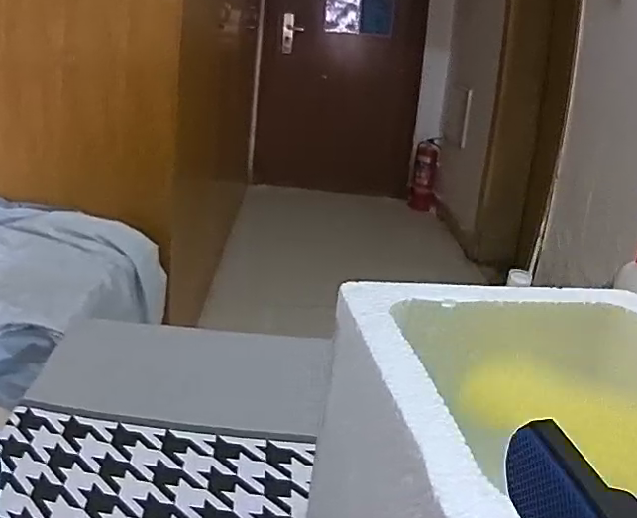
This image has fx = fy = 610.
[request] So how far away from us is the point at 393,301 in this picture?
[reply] The point at 393,301 sits about 27.5 cm away.
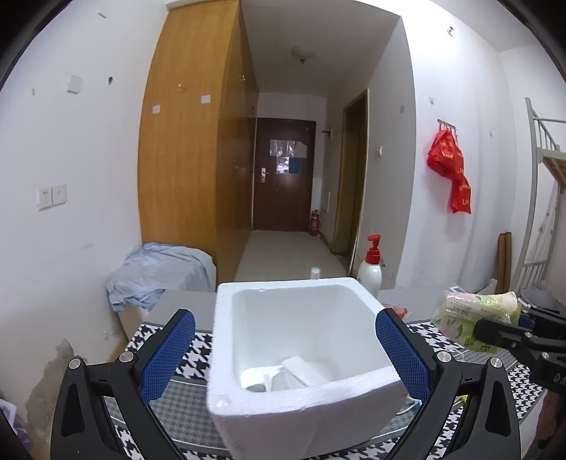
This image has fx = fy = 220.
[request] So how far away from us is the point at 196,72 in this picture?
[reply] The point at 196,72 sits about 99.6 cm away.
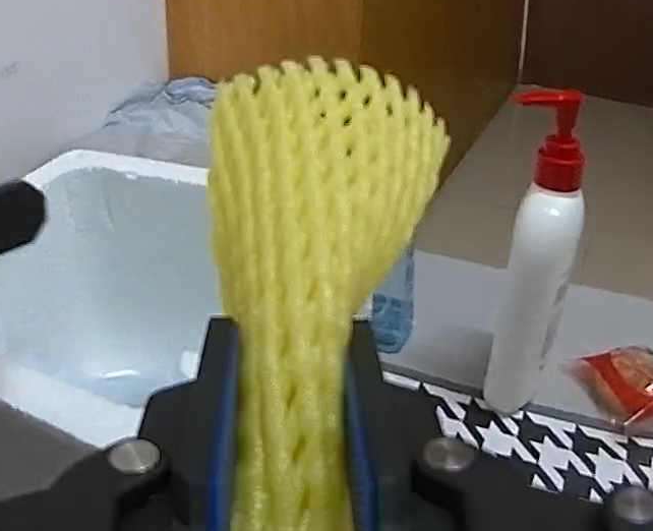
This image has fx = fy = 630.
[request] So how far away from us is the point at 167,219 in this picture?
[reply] The point at 167,219 sits about 31.1 cm away.
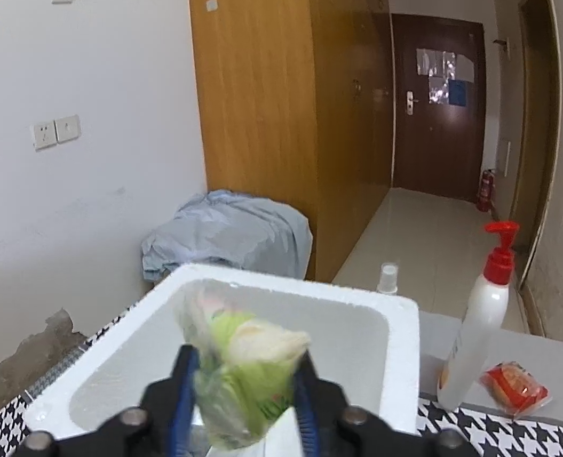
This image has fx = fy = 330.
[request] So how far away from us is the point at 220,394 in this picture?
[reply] The point at 220,394 sits about 10.2 cm away.
